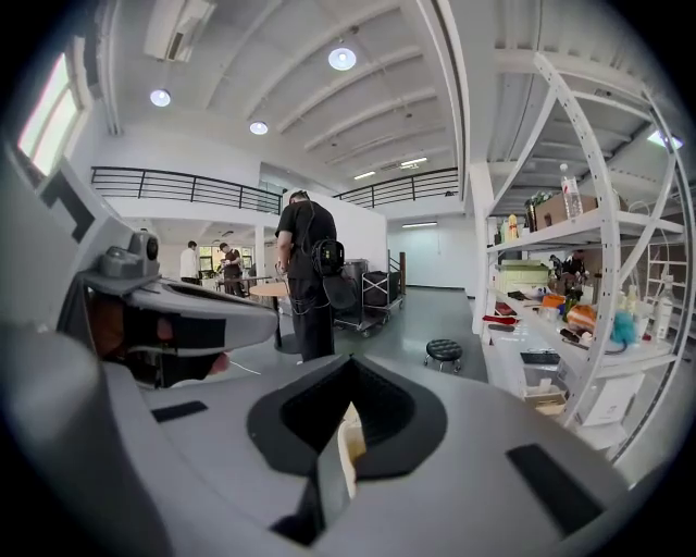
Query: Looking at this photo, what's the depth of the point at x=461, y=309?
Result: 115.8 in
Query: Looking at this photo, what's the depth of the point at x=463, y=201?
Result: 128.7 in
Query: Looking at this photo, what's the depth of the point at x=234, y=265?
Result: 127.9 in
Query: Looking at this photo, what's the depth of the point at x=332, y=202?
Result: 154.9 in
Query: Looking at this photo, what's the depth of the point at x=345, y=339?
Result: 80.5 in
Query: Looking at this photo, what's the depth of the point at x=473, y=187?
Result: 67.9 in
